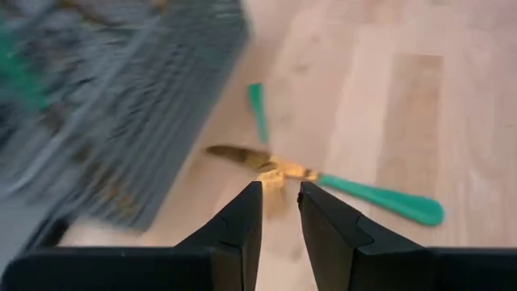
Measured from the fingertips, the teal handle at 418,208 is 15 cm away.
